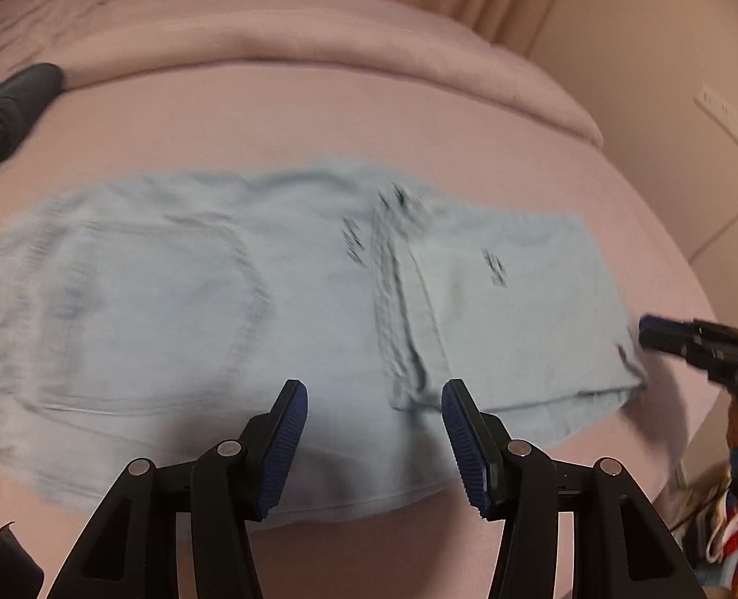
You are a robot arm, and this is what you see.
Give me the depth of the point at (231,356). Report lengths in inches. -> Approximately 5.6 inches.
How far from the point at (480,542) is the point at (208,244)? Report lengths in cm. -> Roughly 21.7 centimeters.
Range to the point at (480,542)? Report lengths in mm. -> 117 millimeters or so.
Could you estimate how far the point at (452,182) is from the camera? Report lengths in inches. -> Estimated at 11.0 inches.
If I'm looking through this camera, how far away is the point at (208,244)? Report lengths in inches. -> 6.7 inches, roughly.
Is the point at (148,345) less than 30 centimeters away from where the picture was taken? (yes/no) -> yes
